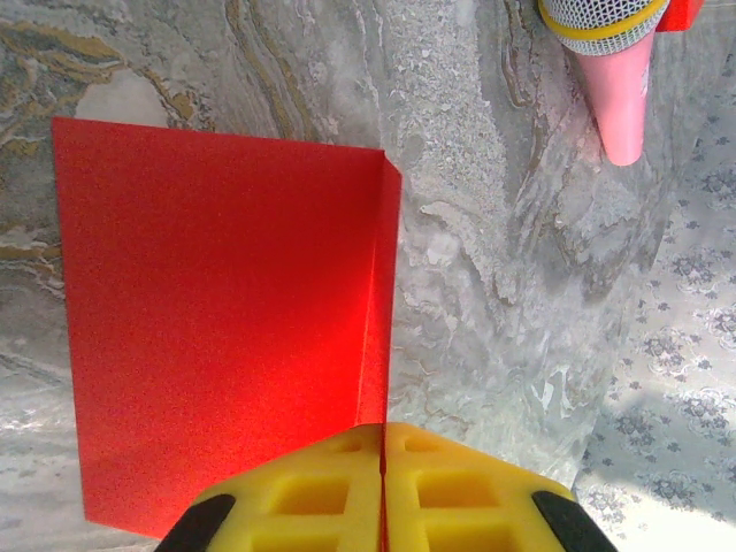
the spot at pixel (x=522, y=368) z-depth: 31.3 cm
distance from camera to the spot at pixel (x=10, y=161): 8.4 cm
the spot at pixel (x=695, y=399) depth value: 57.9 cm
the spot at pixel (x=715, y=369) z-depth: 56.8 cm
